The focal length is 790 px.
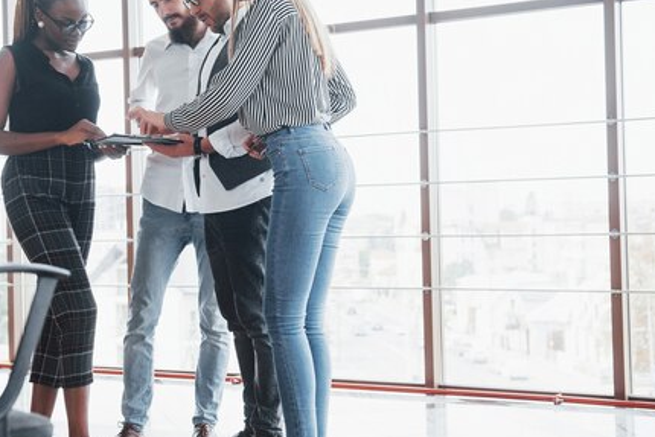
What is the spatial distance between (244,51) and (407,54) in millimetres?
1775

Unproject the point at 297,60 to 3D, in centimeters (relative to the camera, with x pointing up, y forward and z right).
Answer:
(33, 164, -6)

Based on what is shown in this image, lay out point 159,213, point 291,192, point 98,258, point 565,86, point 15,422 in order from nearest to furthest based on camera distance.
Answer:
point 15,422, point 291,192, point 159,213, point 565,86, point 98,258

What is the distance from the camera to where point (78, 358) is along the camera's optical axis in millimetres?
1848

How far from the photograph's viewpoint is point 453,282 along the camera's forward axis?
10.6ft

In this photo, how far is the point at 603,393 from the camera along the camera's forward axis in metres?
3.00

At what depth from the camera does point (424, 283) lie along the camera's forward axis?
126 inches

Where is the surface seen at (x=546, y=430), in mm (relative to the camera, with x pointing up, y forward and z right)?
(-652, 2496, 671)

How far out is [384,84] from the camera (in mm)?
3340

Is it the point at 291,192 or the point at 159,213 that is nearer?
the point at 291,192

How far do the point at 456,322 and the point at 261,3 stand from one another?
1941mm

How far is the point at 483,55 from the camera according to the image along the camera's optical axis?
10.6 ft

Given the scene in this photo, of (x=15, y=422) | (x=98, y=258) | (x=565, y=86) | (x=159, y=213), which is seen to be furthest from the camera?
(x=98, y=258)

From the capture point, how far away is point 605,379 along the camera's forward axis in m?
3.00

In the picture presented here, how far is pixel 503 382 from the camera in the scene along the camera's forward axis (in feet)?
10.3

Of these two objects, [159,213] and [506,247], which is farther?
[506,247]

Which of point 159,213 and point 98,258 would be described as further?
point 98,258

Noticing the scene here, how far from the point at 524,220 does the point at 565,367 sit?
584mm

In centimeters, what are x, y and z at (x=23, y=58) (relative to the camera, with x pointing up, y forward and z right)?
(38, 185, -73)

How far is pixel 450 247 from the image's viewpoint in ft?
10.6

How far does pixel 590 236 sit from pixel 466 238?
1.52 ft

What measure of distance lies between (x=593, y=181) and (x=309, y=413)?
71.6 inches

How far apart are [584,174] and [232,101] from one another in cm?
185
